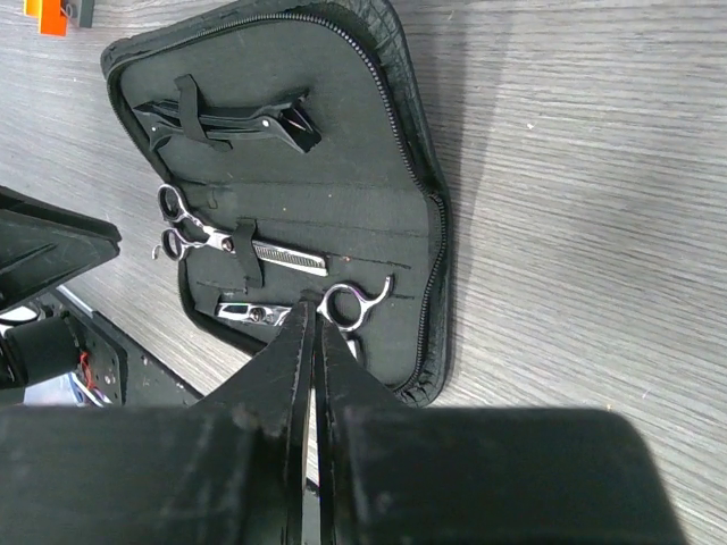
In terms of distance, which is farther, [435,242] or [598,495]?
[435,242]

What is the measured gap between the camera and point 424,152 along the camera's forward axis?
18.9cm

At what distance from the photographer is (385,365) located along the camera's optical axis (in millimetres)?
242

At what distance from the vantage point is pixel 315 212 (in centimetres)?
24.9

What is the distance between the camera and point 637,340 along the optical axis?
0.586ft

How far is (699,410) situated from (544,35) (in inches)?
5.41

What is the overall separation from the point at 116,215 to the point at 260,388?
14.62 inches

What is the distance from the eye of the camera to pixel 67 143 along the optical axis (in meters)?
0.426

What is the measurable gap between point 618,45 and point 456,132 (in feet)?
0.200

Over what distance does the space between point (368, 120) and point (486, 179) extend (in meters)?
0.052

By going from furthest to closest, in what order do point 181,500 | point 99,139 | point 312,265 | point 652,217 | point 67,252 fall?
point 99,139
point 67,252
point 312,265
point 652,217
point 181,500

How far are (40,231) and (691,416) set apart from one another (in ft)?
1.094

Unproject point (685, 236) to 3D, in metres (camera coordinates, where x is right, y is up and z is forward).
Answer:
(0.102, 0.011, 0.163)

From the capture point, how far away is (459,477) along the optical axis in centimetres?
3.2

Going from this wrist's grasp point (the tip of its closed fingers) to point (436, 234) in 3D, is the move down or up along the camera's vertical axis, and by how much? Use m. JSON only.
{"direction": "up", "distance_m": 0.033}

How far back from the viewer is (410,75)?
0.170m

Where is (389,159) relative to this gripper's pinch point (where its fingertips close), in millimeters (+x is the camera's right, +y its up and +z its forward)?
(25, 64, 55)

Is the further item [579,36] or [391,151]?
[391,151]

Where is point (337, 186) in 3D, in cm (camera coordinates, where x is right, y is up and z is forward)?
(-1.3, 4.1, 23.4)

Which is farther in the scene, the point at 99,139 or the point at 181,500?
the point at 99,139

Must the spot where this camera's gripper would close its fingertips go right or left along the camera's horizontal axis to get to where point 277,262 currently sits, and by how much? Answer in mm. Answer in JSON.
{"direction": "left", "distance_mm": 34}

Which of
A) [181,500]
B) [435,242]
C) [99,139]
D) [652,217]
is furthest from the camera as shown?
[99,139]

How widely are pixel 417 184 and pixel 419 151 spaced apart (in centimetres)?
1.2

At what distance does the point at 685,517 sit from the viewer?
0.183 metres

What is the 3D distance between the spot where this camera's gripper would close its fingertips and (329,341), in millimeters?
30

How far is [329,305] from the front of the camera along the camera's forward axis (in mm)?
255

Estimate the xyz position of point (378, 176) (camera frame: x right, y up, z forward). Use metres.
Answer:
(0.006, 0.042, 0.216)
